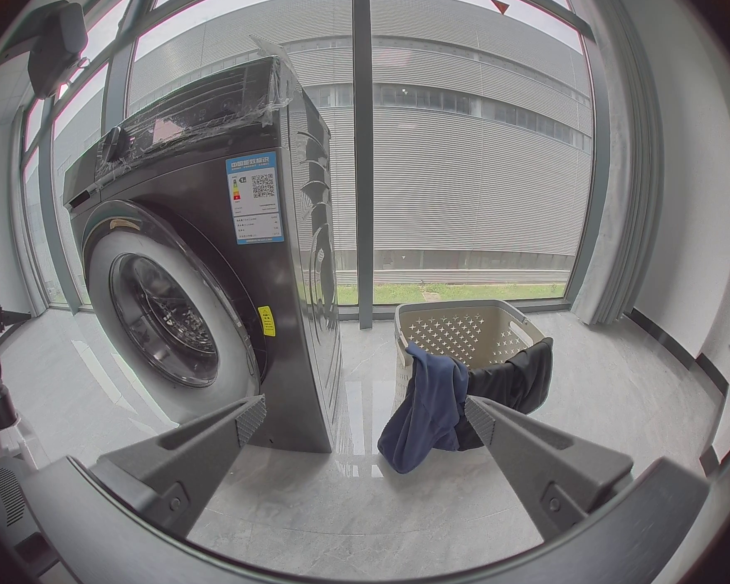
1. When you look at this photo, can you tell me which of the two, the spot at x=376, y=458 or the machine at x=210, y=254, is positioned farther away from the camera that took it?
The spot at x=376, y=458 is deeper.
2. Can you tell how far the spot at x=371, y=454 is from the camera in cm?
Close to 53.4 cm.
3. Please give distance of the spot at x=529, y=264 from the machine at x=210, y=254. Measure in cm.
My estimate is 153.0 cm.
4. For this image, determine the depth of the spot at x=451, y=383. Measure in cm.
I'd say 37.9 cm.
